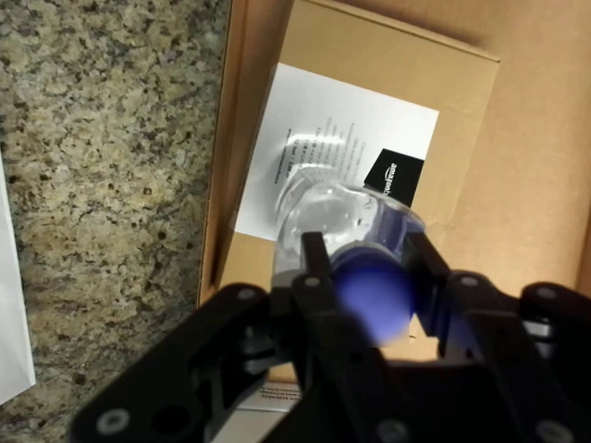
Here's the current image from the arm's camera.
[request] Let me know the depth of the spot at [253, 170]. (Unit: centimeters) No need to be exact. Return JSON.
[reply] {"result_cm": 33}
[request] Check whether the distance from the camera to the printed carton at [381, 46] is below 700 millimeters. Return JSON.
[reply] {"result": true}
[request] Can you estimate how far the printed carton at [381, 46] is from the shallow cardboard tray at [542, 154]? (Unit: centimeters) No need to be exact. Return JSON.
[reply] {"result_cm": 17}
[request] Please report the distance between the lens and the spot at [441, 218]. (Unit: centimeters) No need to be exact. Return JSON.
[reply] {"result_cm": 35}
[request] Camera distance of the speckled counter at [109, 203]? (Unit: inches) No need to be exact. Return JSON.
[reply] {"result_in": 14}
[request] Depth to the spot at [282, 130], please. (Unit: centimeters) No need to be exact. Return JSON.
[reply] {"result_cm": 33}
